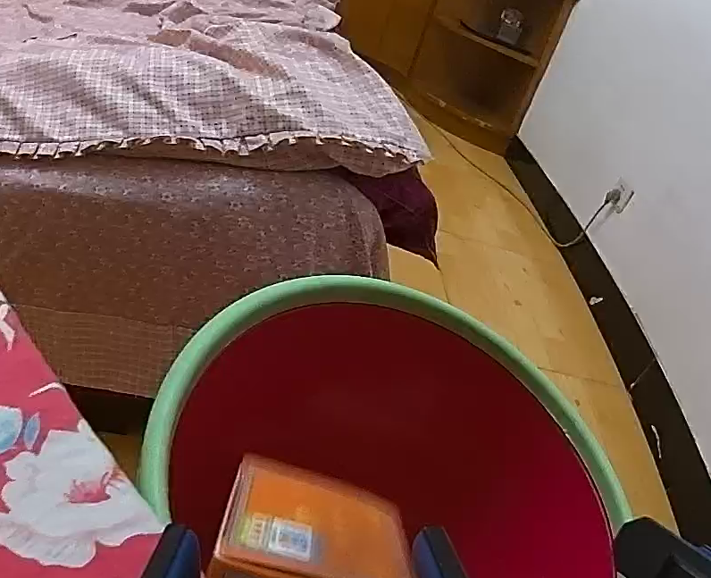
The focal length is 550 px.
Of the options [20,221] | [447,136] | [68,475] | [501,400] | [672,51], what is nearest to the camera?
[68,475]

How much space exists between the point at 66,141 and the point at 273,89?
0.728 feet

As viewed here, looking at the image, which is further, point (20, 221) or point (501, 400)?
point (20, 221)

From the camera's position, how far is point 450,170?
6.375ft

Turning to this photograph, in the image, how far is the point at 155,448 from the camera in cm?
19.2

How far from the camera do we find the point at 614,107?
5.059ft

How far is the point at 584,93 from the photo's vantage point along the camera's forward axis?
172.5 cm

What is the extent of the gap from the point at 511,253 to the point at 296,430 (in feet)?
4.51

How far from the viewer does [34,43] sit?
60.7cm

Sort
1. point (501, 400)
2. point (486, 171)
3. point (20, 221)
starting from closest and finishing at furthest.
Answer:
1. point (501, 400)
2. point (20, 221)
3. point (486, 171)

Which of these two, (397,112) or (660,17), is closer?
(397,112)

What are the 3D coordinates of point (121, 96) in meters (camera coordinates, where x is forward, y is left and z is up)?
(0.527, 0.240, 0.217)

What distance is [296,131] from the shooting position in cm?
53.5

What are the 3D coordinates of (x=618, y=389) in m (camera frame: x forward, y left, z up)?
(1.246, -0.661, -0.222)

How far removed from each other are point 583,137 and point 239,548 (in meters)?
1.88

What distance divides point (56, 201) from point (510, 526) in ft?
1.65

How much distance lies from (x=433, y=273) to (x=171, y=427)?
46.79 inches

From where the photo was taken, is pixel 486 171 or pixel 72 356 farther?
pixel 486 171

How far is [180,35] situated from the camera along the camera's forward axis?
65.1 cm

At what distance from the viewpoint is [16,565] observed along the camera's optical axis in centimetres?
12.7

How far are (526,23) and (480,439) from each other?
88.87 inches

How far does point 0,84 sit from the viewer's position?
503 mm

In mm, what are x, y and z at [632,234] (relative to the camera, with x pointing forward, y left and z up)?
(1388, -765, 181)
